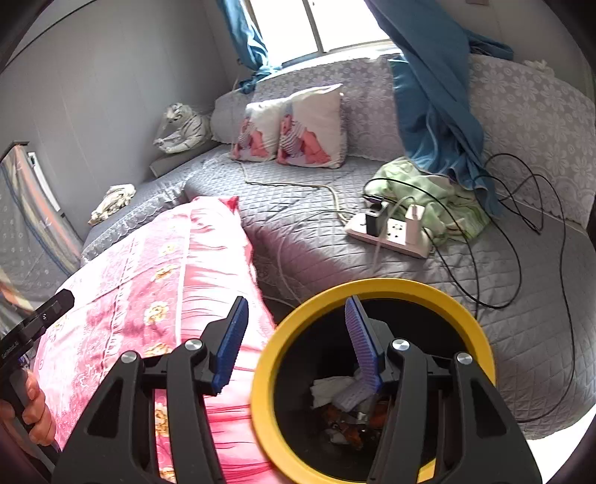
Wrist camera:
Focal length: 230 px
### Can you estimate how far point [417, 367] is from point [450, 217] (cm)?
About 50.1 centimetres.

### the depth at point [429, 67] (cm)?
About 47.0 centimetres.

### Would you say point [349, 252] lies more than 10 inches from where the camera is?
Yes.

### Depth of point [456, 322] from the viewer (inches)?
About 8.4 inches.

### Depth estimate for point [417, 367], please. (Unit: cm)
About 6.1 centimetres.

